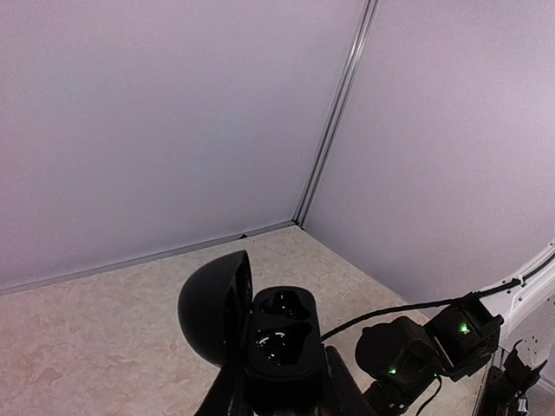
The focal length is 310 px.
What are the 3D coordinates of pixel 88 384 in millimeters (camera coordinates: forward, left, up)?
(327, 270, -250)

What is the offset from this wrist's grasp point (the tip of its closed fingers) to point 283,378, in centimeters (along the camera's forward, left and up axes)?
(-2.7, 0.0, 0.9)

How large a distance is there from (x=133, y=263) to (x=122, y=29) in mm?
464

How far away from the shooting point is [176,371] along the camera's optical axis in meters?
0.406

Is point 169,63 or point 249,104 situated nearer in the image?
point 169,63

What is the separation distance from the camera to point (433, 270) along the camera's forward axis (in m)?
0.770

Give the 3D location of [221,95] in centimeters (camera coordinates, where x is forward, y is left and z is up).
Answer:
(60.2, 11.8, 23.5)

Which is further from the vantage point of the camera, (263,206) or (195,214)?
(263,206)

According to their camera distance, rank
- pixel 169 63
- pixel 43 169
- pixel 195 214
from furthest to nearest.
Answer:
1. pixel 195 214
2. pixel 169 63
3. pixel 43 169

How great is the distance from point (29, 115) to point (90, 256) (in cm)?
31.5

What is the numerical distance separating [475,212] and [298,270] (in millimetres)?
484

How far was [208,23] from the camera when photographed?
0.493 m

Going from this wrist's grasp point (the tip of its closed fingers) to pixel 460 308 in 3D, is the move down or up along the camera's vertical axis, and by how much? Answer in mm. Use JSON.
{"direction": "down", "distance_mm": 70}

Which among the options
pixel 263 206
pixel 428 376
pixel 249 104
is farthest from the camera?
pixel 263 206

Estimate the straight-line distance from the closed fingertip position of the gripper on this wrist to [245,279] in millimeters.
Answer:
31

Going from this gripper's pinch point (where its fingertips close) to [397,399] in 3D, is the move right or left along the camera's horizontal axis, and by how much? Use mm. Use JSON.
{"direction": "right", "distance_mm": 138}

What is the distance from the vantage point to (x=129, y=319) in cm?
46.4

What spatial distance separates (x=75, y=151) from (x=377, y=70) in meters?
0.789

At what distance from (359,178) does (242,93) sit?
1.450ft

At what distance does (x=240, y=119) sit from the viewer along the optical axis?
0.673 meters

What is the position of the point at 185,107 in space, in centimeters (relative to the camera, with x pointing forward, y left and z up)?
(55.6, 18.1, 19.7)

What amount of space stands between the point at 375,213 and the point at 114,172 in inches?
27.36

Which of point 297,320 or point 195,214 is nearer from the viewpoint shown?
point 297,320

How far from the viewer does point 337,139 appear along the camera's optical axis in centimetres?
92.4

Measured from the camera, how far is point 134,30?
407 mm

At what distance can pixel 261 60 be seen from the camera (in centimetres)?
62.4

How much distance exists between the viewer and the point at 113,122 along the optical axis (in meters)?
0.465
